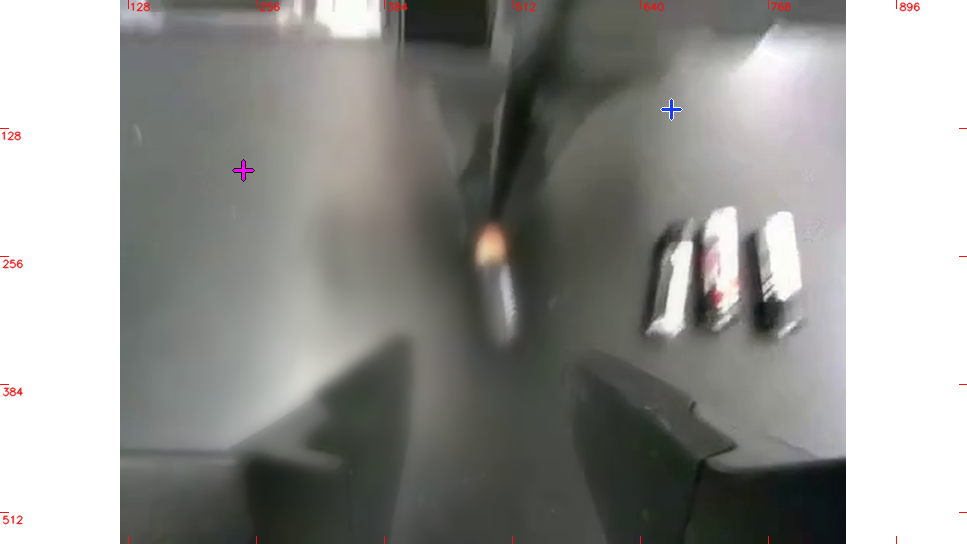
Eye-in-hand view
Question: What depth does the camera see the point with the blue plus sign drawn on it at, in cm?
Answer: 24.1

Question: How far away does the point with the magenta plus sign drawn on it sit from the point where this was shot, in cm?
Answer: 20.5

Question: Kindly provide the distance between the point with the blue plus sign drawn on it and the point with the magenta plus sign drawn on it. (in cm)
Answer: 19.9

